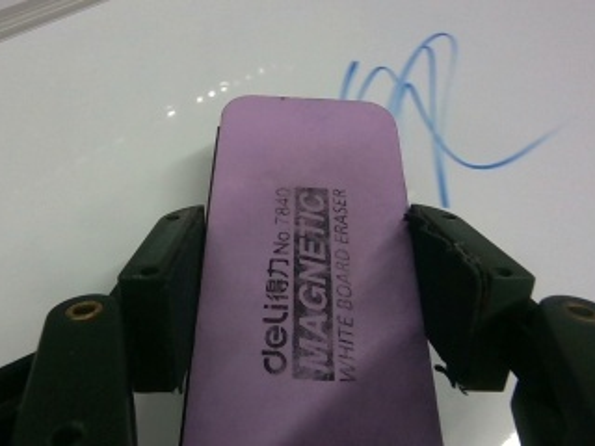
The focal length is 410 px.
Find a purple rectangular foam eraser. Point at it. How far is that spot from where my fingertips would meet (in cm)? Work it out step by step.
Where the fingertips would meet: pixel (302, 250), depth ≈ 11.4 cm
Purple rectangular foam eraser: pixel (313, 370), depth ≈ 7.6 cm
Forward = object depth - fingertip depth = 7.6 - 11.4 = -3.8 cm
Right of the fingertips ≈ -0.1 cm
Down from the fingertips ≈ 2.0 cm
Distance = √(forward² + right² + down²) = √((-3.8)² + (-0.1)² + 2.0²) = 4.3 cm
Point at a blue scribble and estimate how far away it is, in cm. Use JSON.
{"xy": [430, 108], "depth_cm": 15.7}
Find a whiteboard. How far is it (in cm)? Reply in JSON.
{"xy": [45, 138], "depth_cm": 14.3}
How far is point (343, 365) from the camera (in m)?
0.077
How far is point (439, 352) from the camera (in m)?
0.076
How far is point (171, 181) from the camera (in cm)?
13.7
